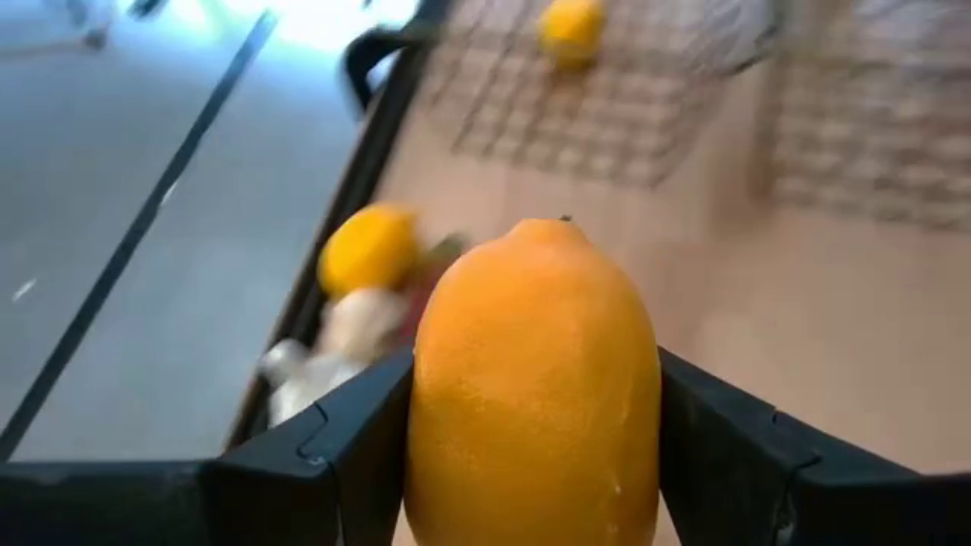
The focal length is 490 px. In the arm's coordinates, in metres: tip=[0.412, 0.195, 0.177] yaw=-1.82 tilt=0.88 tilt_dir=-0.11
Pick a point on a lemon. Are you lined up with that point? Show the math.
Lemon: pixel (530, 378)
Going straight down, the gripper lands at: (535, 363)
Error right in the picture ≈ 0.002 m
Error up in the picture ≈ -0.014 m
Picture right, in the arm's axes = (cos(yaw), sin(yaw)) = (cos(-1.82), sin(-1.82)) = (-0.247, -0.969)
Picture up, in the arm's axes = (-sin(yaw), cos(yaw)) = (0.969, -0.247)
Move = error right × picture right + error up × picture up = 0.002 × (-0.247, -0.969) + (-0.014) × (0.969, -0.247) = (-0.014, 0.002) m
Target = tip + move = (0.412, 0.195) + (-0.014, 0.002) = (0.398, 0.197) m
Distance to move = √((-0.014)² + 0.002²) = 0.014 m
Lined up (within 0.02 m)? 0.014 < 0.02, so yes
